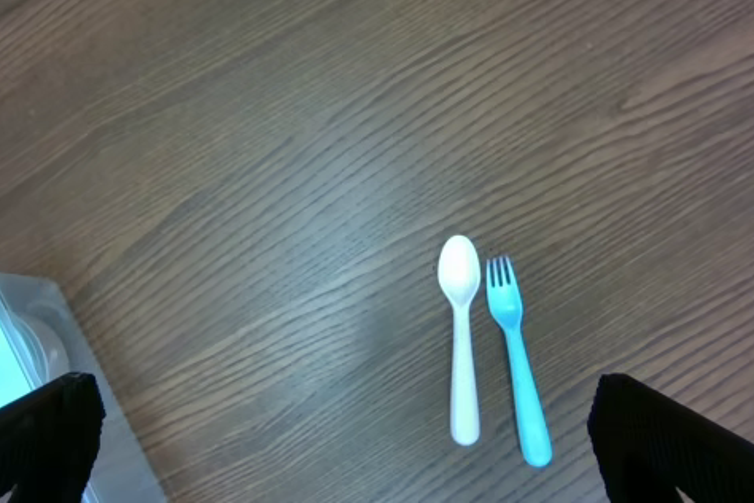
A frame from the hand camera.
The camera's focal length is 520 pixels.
fingertip distance (the blue fork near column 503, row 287): 13.2 inches.
tool tip to the white spoon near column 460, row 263 along axis: 11.1 inches.
left or right from the fingertips to the white spoon: Right.
